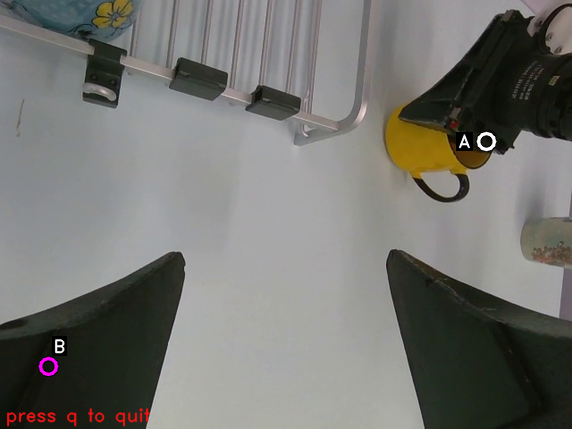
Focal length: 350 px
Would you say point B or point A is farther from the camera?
point A

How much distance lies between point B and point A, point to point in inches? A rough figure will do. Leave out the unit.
13

